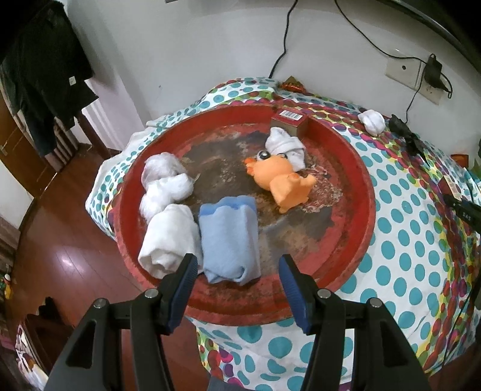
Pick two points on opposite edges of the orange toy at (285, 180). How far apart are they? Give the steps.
True span ≈ 7.5 cm
Edges: (261, 151), (303, 202)
Apparent span = √((303 − 261)² + (202 − 151)²) = 66 px
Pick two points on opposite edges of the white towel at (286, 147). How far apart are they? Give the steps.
True span ≈ 5.6 cm
Edges: (269, 135), (304, 160)
Apparent span = √((304 − 269)² + (160 − 135)²) = 43 px
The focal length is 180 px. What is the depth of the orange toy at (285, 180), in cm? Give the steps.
Distance from the camera = focal length × true span ÷ apparent span = 180 × 7.5 ÷ 66 = 20.5 cm
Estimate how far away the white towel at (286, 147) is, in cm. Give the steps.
Distance from the camera = focal length × true span ÷ apparent span = 180 × 5.6 ÷ 43 = 23.4 cm
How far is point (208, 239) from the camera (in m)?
0.156
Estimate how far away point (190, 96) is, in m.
0.566
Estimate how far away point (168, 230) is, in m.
0.154
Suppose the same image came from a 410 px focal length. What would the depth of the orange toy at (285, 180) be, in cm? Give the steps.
Distance from the camera = focal length × true span ÷ apparent span = 410 × 7.5 ÷ 66 = 46.6 cm
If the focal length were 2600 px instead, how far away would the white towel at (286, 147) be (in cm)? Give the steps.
Distance from the camera = focal length × true span ÷ apparent span = 2600 × 5.6 ÷ 43 = 338.6 cm
